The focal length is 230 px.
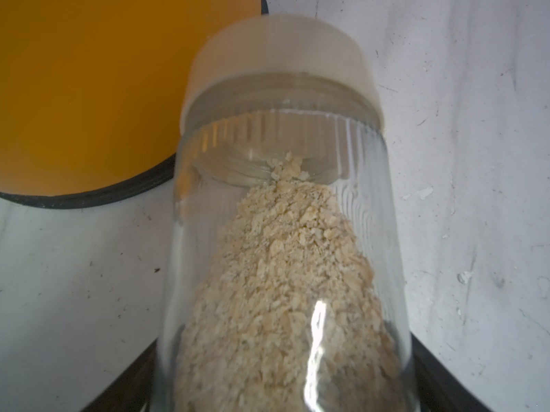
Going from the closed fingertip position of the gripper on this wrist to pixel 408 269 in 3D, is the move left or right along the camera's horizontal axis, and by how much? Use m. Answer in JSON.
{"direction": "right", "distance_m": 0.067}

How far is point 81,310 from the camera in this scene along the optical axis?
13.1cm

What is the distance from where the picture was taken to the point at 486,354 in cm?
11.1

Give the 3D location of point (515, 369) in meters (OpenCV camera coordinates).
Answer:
(0.120, 0.076, 0.109)

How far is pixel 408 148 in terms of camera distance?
138mm

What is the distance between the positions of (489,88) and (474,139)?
0.126ft

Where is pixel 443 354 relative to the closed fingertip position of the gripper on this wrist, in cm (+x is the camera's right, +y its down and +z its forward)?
(8.0, 2.1, 1.7)

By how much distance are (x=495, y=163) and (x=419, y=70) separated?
0.073 meters

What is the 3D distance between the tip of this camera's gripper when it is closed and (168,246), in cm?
8.0

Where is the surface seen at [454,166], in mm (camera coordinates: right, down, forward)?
(109, -22, 134)

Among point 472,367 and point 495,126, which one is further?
point 495,126

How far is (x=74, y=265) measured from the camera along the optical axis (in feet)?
0.447

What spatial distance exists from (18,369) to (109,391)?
4.32 inches

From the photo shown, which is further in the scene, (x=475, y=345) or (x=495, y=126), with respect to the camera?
(x=495, y=126)

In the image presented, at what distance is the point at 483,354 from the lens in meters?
0.112

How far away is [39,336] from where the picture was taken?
0.424 ft

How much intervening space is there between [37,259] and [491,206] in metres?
0.260

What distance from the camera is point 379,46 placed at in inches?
6.11

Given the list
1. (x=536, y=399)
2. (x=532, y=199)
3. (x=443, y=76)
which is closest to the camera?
(x=536, y=399)

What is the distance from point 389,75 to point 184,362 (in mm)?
179

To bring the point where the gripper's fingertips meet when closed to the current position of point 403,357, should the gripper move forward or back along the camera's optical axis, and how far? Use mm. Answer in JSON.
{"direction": "back", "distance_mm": 19}

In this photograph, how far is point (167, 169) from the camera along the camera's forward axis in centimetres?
13.7

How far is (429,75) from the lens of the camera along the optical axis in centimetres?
14.8

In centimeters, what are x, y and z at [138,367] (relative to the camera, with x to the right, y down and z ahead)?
(-4.1, 4.6, 7.4)

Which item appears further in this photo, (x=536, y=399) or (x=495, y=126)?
(x=495, y=126)

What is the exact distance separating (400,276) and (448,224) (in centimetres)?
4.1

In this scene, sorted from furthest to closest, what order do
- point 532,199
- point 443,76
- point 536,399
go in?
point 443,76 > point 532,199 > point 536,399
